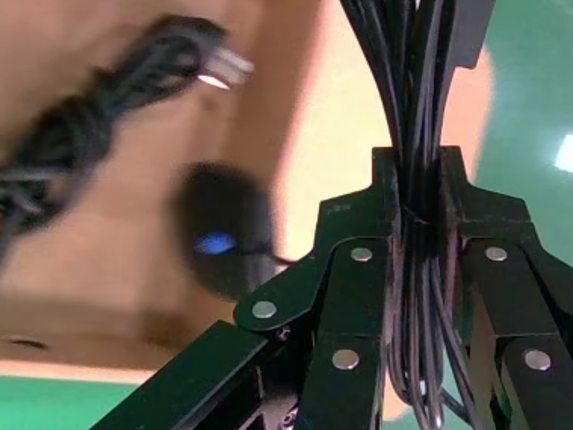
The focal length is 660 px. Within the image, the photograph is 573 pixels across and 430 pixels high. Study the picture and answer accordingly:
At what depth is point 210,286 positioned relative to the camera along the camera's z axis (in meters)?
0.36

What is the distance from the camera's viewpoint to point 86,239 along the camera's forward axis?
33.7 cm

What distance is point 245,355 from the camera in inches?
3.77

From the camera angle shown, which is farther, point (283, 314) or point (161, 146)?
point (161, 146)

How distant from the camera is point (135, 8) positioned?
0.33 metres

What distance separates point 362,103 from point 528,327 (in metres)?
0.33

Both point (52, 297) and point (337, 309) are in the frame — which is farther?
point (52, 297)

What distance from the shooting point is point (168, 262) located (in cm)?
36.4

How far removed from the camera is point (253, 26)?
1.224ft

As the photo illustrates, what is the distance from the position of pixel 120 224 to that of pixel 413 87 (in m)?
0.23

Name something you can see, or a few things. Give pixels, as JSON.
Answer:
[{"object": "power cord", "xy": [37, 183]}]

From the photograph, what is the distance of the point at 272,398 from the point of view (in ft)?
0.34

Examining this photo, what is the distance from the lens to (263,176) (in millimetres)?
349

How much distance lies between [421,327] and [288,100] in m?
0.22

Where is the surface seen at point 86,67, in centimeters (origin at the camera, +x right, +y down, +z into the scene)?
(-9.4, -7.1, 32.6)

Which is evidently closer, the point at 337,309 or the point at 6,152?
the point at 337,309

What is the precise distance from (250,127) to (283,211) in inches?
1.94

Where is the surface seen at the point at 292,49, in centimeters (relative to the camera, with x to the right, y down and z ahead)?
(0.4, -9.0, 35.4)
